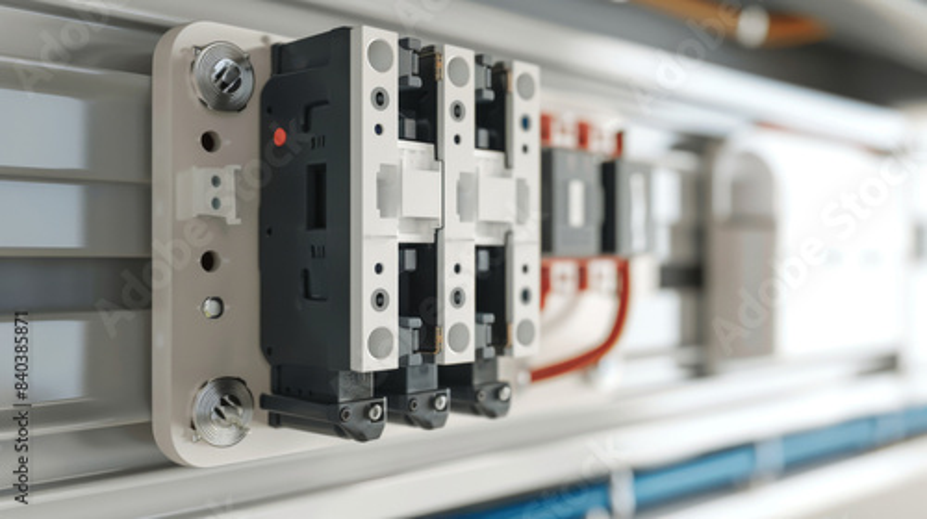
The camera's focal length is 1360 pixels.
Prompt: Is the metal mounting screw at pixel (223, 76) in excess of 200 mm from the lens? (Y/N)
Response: Y.

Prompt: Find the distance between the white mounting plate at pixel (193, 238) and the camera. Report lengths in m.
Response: Roughly 0.339 m.

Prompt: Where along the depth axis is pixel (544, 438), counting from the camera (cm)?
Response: Roughly 45.4 cm.

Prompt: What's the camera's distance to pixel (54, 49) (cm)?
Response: Approximately 33.1 cm.

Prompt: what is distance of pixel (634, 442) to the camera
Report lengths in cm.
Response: I'd estimate 48.0 cm.

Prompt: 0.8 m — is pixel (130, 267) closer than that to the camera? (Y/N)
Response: Y.

